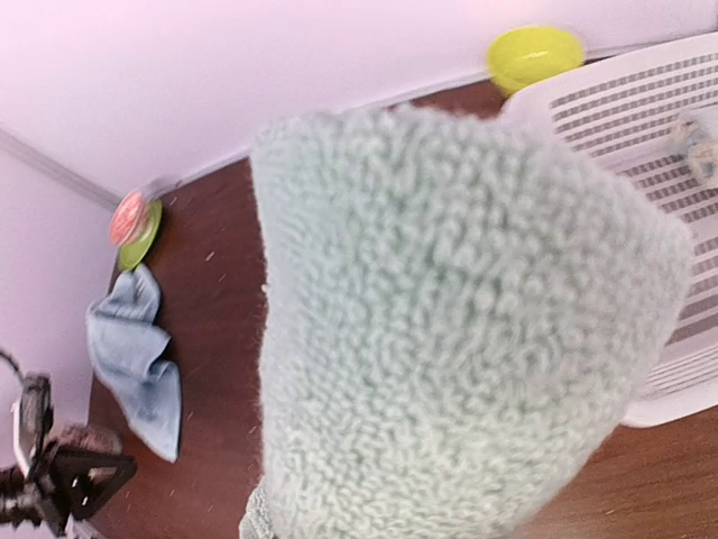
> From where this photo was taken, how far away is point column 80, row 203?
Point column 80, row 203 sits about 0.706 m away.
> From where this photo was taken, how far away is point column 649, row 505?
Point column 649, row 505 sits about 0.205 m away.
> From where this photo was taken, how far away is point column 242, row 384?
Point column 242, row 384 sits about 0.432 m away.
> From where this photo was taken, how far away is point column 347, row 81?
Point column 347, row 81 sits about 0.478 m away.
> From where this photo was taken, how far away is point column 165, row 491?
Point column 165, row 491 sits about 0.433 m away.
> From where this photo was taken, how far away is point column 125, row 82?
Point column 125, row 82 sits about 0.466 m away.
